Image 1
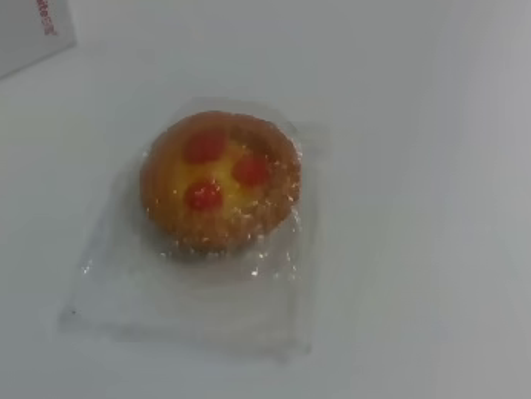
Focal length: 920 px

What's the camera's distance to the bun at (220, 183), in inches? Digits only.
16.3
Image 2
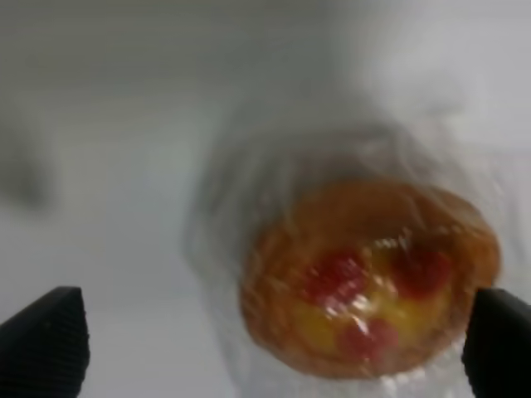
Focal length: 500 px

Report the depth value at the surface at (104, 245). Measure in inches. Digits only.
6.1
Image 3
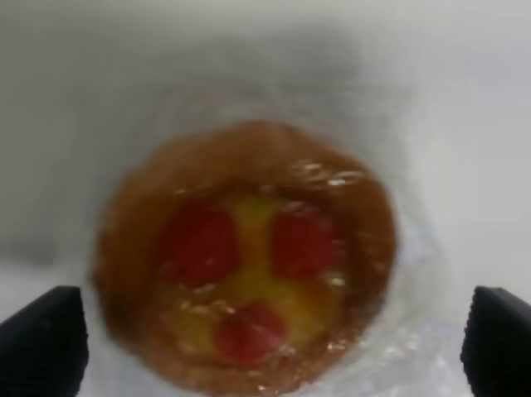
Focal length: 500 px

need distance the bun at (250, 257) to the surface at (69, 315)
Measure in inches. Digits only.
1.6
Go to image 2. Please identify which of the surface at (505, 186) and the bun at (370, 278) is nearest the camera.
bun at (370, 278)
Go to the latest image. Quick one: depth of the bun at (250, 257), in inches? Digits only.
4.6
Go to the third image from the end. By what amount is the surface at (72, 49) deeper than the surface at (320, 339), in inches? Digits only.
4.3
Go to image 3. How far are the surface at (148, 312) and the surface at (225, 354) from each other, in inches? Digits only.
0.8
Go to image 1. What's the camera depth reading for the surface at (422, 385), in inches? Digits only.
15.2
